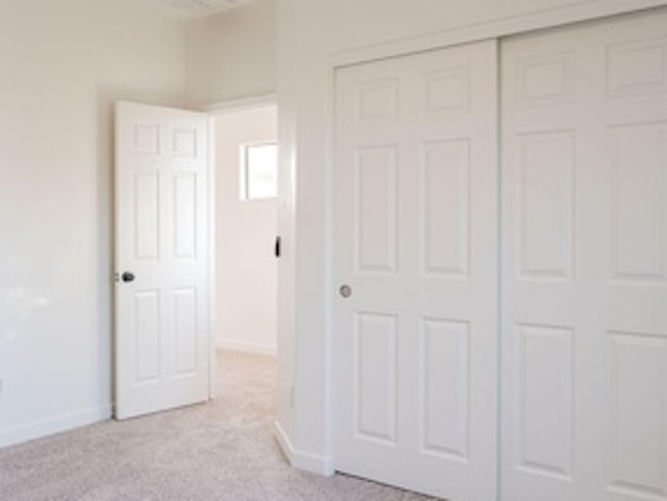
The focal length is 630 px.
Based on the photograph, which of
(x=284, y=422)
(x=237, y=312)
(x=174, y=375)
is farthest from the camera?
(x=237, y=312)

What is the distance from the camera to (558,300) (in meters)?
2.97

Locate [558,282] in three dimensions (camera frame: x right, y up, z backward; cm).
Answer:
(89, -13, -297)

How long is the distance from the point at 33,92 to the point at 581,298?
3.11 m

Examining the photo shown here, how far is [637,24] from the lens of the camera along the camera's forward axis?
280 cm

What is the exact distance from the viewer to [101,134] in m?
4.01

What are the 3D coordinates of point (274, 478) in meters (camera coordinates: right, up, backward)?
(-0.33, -1.16, -3.26)

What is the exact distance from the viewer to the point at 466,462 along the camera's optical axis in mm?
3115

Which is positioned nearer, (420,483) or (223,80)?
(420,483)

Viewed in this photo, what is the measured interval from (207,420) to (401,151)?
223 centimetres

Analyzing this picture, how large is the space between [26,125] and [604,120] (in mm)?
2991

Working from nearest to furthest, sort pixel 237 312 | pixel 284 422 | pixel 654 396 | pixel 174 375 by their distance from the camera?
1. pixel 654 396
2. pixel 284 422
3. pixel 174 375
4. pixel 237 312

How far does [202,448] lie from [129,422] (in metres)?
0.68

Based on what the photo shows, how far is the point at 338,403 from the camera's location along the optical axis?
3.38 meters

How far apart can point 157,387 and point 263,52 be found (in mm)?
2448

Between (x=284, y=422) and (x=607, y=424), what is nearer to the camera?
(x=607, y=424)

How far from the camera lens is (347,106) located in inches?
130

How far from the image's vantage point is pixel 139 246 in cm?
413

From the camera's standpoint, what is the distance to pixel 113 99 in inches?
161

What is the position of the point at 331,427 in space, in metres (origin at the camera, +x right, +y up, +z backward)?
(-0.05, -0.91, -3.38)

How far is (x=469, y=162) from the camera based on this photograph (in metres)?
3.06

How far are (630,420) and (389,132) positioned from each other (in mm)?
1558

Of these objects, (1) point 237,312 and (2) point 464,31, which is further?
(1) point 237,312
